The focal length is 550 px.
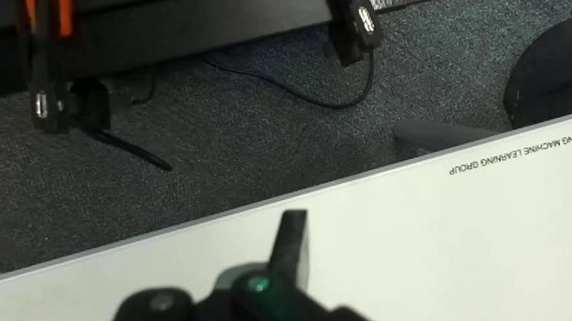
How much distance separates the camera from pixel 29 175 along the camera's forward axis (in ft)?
4.175

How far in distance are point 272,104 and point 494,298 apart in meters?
0.817

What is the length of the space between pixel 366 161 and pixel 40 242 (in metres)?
0.750

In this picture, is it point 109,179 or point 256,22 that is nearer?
point 256,22

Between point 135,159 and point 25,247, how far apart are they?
0.304m

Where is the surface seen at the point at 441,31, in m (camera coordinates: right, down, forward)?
(0.367, -0.308, 1.268)

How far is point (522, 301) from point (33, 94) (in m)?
0.469

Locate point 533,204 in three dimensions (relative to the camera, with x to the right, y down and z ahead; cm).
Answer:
(24.4, 4.4, 52.0)

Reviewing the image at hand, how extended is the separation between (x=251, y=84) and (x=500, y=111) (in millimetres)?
610

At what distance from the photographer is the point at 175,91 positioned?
125.6 cm

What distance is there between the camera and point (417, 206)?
517mm

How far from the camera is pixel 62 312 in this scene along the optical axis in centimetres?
51.8

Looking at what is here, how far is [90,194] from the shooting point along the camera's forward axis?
1277 mm

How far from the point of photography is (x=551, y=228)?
0.523 metres

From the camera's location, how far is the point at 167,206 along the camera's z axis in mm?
1281

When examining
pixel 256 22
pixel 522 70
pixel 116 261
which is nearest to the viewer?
pixel 256 22

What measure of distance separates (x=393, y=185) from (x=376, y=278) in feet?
0.301

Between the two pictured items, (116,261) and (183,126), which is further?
(183,126)

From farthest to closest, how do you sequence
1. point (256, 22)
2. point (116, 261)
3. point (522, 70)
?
point (522, 70), point (116, 261), point (256, 22)

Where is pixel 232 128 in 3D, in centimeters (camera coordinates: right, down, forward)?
(-11.8, -7.3, 126.8)

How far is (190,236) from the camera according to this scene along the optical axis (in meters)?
0.516

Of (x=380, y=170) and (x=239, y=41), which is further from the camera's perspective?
(x=380, y=170)

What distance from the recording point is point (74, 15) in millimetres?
435
